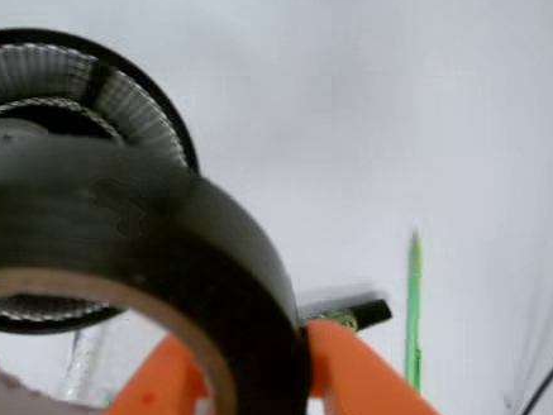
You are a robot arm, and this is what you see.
> What's the range from the camera to the point at (31, 257)?
[a] 17cm
[b] 6cm
[c] 10cm
b
> How far are the point at (95, 119) and the point at (539, 28) from each other?
[a] 18cm
[b] 12cm
[c] 40cm
[d] 27cm
c
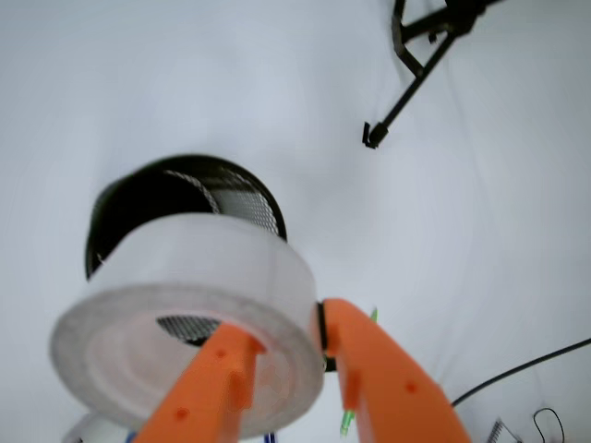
> What's the range from the camera to the point at (386, 240)?
[a] 38cm
[b] 76cm
a
> How far are the point at (212, 176) and the point at (411, 195) from each other?
[a] 18cm
[b] 28cm
b
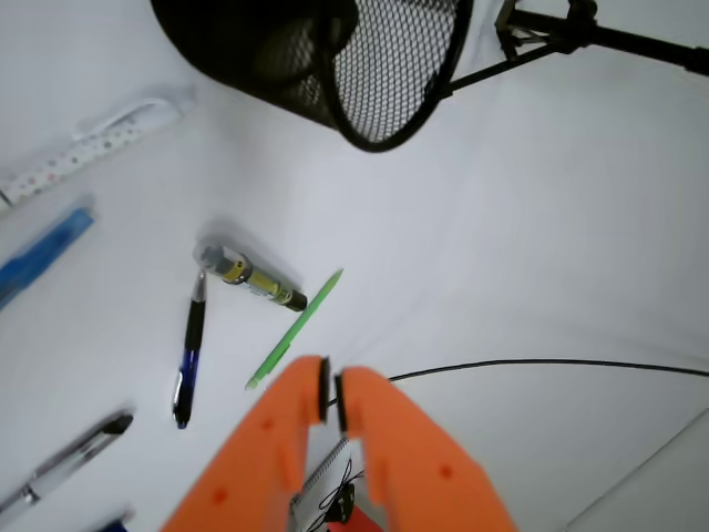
> What's the range from the camera to the point at (105, 92)?
[a] 9cm
[b] 16cm
b
> How far are the point at (685, 162) and the point at (105, 92) from each other?
[a] 173cm
[b] 100cm
[c] 299cm
[d] 57cm
d
